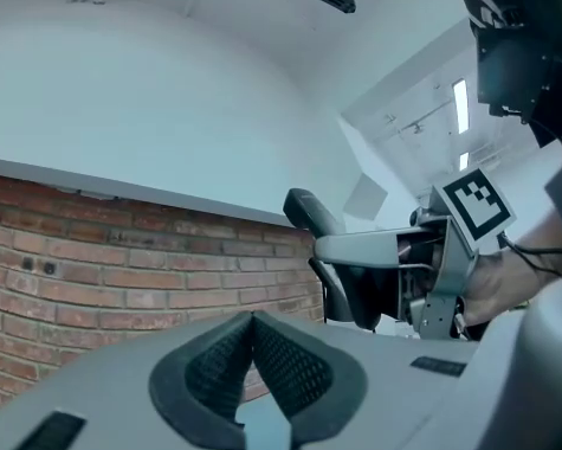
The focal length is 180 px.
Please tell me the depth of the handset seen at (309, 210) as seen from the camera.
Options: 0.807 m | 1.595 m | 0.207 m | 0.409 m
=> 0.207 m
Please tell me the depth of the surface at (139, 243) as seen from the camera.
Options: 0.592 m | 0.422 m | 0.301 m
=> 0.422 m
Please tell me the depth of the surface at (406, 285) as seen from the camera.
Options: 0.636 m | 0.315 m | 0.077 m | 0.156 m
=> 0.156 m
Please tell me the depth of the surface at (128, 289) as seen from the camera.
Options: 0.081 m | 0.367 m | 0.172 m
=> 0.367 m
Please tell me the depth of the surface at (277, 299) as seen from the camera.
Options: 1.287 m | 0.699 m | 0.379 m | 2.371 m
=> 0.699 m
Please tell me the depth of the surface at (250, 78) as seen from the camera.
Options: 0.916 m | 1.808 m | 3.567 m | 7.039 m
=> 0.916 m
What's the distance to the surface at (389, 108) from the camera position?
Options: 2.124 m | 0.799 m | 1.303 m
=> 2.124 m
